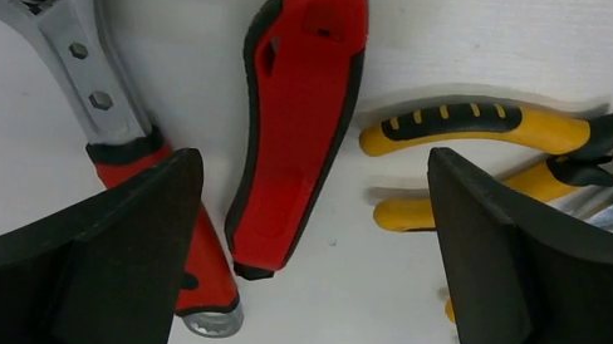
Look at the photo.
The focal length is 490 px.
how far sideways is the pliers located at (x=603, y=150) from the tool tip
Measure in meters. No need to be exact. right 0.11 m
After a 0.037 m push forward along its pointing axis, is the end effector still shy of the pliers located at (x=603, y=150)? no
